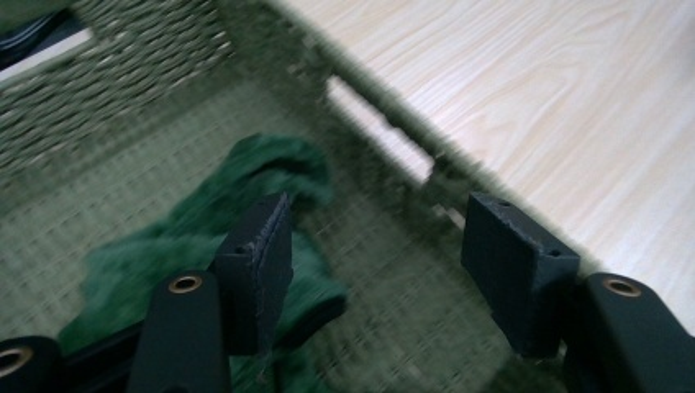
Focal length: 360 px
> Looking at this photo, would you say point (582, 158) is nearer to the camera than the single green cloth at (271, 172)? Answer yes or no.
no
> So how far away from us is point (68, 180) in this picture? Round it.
27 cm, roughly.
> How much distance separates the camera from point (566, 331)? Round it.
Its depth is about 7 cm.
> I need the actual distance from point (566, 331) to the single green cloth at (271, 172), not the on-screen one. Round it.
Just about 18 cm.
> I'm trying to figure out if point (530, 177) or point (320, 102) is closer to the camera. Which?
Point (320, 102) is in front.
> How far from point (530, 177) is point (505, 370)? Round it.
About 14 cm, straight-line.
